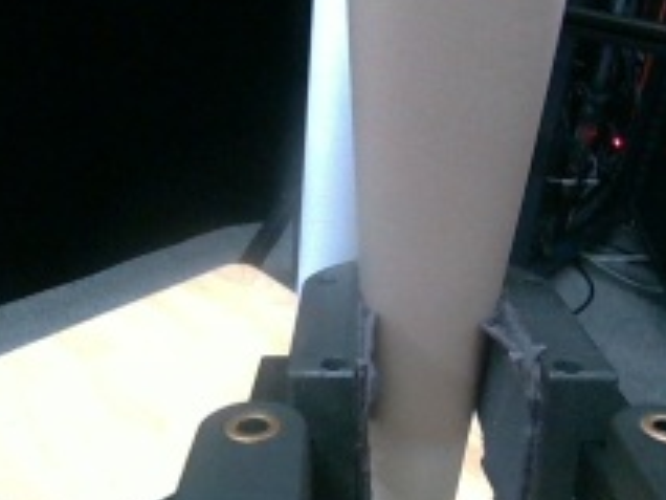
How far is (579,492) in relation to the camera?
75 mm

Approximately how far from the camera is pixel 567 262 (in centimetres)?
178.0

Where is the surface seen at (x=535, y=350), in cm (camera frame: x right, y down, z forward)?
(2.3, 1.2, 7.7)

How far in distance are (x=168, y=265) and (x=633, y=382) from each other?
1.141 metres

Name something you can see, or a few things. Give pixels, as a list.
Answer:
- pole (328, 105)

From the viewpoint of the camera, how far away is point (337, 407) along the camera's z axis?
74 millimetres

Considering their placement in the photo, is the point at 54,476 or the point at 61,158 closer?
the point at 54,476

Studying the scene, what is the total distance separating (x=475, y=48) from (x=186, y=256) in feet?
5.860

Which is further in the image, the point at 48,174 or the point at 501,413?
the point at 48,174

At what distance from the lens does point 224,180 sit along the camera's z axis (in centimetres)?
166.1

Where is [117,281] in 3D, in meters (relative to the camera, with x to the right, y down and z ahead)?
(-0.528, 0.079, 1.698)

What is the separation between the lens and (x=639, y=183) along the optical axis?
1865mm

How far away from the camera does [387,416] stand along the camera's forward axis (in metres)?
0.094

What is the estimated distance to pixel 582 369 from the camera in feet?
0.240

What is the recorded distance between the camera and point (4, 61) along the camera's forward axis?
1239 mm

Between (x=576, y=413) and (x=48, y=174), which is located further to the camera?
(x=48, y=174)

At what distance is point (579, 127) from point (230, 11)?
0.875 metres
